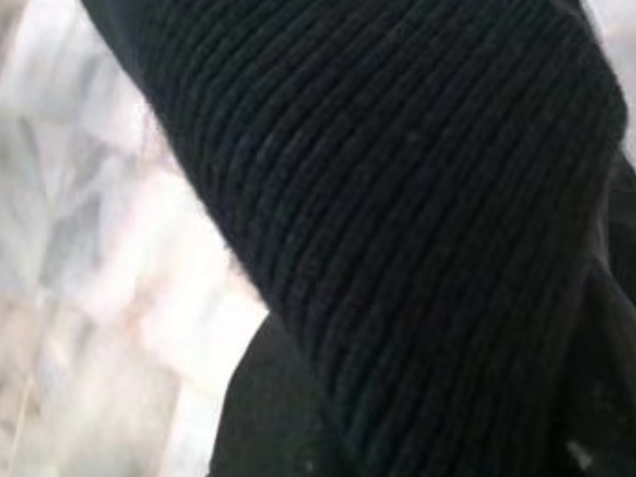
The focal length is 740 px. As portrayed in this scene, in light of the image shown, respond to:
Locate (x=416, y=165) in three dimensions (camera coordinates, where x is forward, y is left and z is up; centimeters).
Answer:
(5.6, -0.8, 0.6)

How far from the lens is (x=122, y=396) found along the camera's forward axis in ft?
3.781

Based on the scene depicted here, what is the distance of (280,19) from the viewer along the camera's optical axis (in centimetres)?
5.9

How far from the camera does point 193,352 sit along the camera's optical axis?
1079mm

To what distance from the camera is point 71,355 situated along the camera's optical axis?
120.3cm

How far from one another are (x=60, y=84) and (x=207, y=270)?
397mm

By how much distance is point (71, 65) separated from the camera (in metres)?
1.158

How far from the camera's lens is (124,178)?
1.121m

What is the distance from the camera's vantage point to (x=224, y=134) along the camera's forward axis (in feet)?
0.201

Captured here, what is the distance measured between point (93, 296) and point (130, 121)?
27.4 centimetres

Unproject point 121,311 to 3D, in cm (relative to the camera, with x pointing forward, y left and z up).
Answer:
(114.4, 28.9, -10.6)

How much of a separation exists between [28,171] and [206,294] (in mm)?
396

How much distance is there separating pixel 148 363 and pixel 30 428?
28.6 centimetres

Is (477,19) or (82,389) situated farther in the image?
(82,389)

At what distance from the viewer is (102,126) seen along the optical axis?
1136 mm

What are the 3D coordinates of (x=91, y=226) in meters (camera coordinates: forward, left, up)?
(1.163, 0.341, 0.020)

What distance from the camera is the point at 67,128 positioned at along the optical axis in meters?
1.173

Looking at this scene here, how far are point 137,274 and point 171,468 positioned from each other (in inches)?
11.01

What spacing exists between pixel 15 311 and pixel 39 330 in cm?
6.2

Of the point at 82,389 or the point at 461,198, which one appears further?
the point at 82,389
